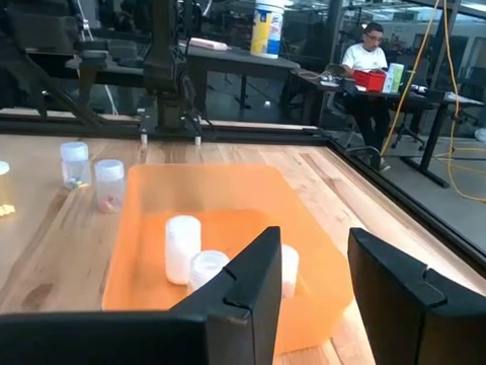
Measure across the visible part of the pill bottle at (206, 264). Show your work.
Real span ≈ 3.3 cm
Opposite edges: (188, 282), (219, 252)
Span in the image = √((219 − 188)² + (282 − 252)²) = 43 px
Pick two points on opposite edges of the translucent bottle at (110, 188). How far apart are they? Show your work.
Real span ≈ 6.8 cm
Opposite edges: (109, 159), (111, 212)
Span in the image = √((111 − 109)² + (212 − 159)²) = 53 px
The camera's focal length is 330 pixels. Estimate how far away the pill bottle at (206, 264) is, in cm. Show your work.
Distance from the camera = focal length × real span / span in the image = 330 × 3.3 / 43 = 25.3 cm
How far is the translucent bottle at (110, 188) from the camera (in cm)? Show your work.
Distance from the camera = focal length × real span / span in the image = 330 × 6.8 / 53 = 42.3 cm
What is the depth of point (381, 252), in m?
0.084
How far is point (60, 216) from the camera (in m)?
0.393
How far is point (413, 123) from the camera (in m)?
3.569
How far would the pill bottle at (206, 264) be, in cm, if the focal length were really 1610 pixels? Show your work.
Distance from the camera = focal length × real span / span in the image = 1610 × 3.3 / 43 = 123.6 cm
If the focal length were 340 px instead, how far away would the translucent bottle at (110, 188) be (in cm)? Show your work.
Distance from the camera = focal length × real span / span in the image = 340 × 6.8 / 53 = 43.6 cm
